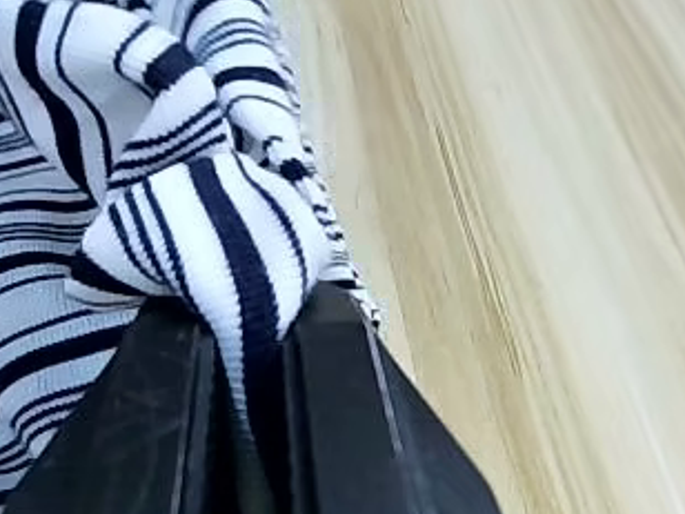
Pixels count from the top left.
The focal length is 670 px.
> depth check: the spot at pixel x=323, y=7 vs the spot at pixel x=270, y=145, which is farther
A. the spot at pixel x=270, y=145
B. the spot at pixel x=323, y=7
B
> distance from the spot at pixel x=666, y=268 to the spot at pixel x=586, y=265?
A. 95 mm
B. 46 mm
B
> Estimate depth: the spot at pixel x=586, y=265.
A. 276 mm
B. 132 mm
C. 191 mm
A
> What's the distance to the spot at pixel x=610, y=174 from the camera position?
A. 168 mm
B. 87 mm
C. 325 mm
C
